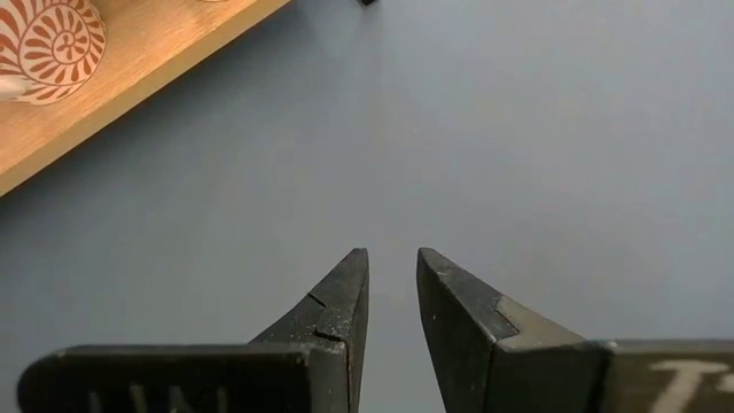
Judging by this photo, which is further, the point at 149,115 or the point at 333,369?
the point at 149,115

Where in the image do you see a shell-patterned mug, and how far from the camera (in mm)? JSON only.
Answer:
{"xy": [46, 47], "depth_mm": 165}

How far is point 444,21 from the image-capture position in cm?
20.8

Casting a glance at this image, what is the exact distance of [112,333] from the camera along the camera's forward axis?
0.206 m

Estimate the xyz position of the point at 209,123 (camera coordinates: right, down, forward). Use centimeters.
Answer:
(-9.3, -5.0, 22.1)

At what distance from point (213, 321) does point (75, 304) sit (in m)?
0.089

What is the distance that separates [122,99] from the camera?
187mm

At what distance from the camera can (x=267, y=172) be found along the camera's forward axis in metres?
0.208

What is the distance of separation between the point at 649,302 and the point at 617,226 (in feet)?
0.117

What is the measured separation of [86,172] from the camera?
0.231m

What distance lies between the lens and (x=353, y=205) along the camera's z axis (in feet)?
0.642

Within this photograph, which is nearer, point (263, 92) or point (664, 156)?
point (664, 156)

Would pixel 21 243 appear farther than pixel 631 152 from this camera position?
Yes

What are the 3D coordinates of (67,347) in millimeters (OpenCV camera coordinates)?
(-169, 79, 209)

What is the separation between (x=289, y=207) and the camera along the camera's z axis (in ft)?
0.662

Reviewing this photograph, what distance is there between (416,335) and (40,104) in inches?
8.51

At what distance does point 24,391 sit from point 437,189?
6.78 inches

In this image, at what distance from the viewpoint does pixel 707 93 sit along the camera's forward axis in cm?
17.7
